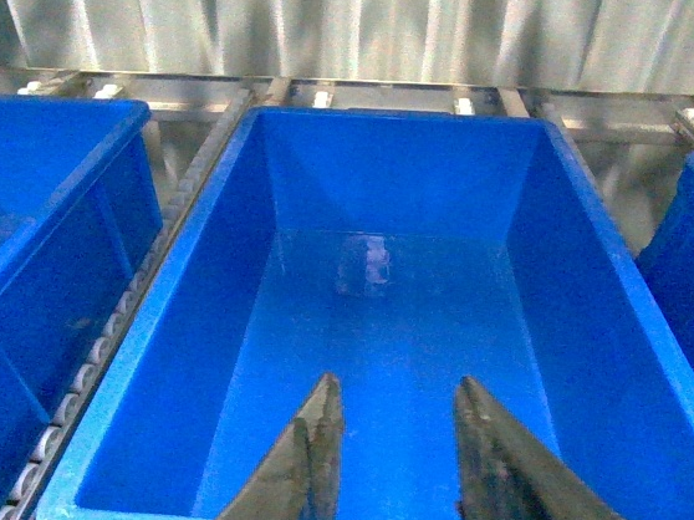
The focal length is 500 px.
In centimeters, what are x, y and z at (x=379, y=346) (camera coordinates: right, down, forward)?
(3.6, 9.4, 53.9)

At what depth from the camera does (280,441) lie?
7.6cm

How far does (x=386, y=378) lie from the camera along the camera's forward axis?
0.50 metres

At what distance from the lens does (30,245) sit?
15.30 inches

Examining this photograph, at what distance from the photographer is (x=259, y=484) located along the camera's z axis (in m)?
0.07

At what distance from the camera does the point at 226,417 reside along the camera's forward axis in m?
0.46

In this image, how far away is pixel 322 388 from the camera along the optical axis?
8.8 centimetres

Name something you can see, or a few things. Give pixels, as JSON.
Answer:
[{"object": "blue box", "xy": [398, 118]}]

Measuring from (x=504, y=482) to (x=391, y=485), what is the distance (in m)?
0.37

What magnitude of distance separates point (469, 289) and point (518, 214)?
0.400 feet

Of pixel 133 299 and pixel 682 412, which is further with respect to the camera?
pixel 133 299

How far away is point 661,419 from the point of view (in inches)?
11.52

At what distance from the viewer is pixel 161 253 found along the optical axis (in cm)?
56.7

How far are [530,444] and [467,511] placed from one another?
2.2 cm

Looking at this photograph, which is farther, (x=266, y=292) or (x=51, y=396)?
(x=266, y=292)

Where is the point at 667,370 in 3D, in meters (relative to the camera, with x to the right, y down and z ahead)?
(0.195, 0.067, 0.297)

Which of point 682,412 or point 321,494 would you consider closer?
point 321,494

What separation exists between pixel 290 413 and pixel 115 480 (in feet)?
0.70
